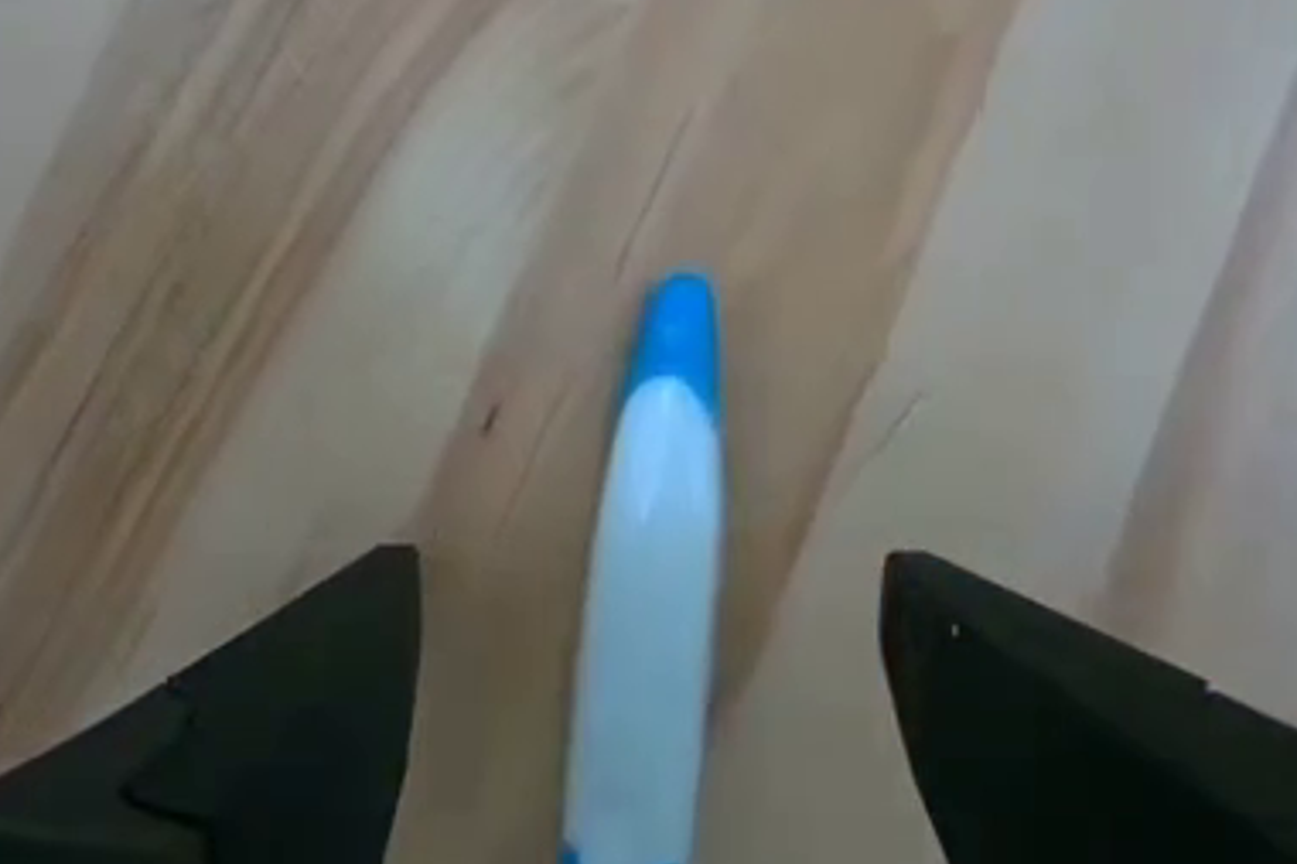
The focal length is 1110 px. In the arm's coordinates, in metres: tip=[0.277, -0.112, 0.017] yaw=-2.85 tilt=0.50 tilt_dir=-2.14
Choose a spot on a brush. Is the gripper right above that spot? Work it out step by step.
Brush: at (653, 561)
Going straight down, the gripper lands at: (629, 582)
Offset right in the image ≈ 0.003 m
Offset up in the image ≈ 0.002 m
Image right, in the arm's axes = (cos(yaw), sin(yaw)) = (cos(-2.85), sin(-2.85)) = (-0.958, -0.287)
Image up, in the arm's axes = (-sin(yaw), cos(yaw)) = (0.287, -0.958)
Move = offset right * image right + offset up * image up = 0.003 * (-0.958, -0.287) + 0.002 * (0.287, -0.958) = (-0.002, -0.003) m
Goal = tip + move = (0.277, -0.112) + (-0.002, -0.003) = (0.275, -0.115) m
Length of the move = sqrt((-0.002)^2 + (-0.003)^2) = 0.004 m
Lined up (within 0.02 m)? 0.004 < 0.02, so yes
